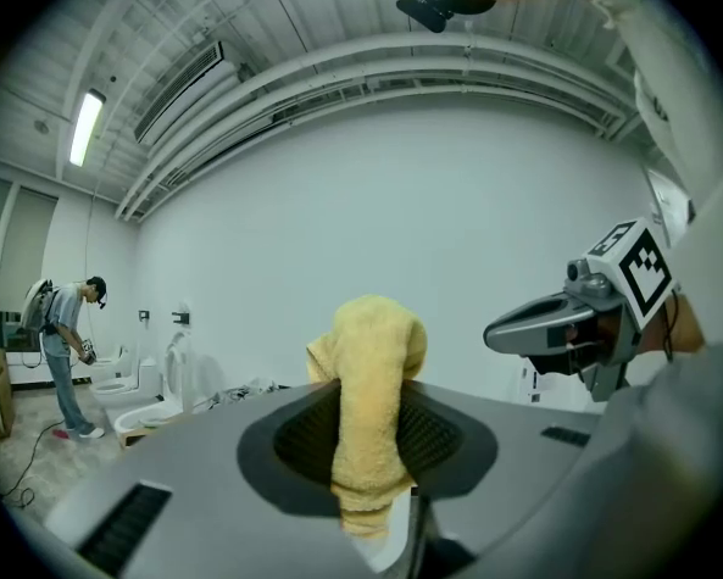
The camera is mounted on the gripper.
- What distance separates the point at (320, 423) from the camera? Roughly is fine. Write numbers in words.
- Eight centimetres
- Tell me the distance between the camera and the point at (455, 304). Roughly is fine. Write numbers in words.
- Seventy-eight centimetres
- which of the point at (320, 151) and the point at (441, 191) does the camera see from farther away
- The point at (320, 151)
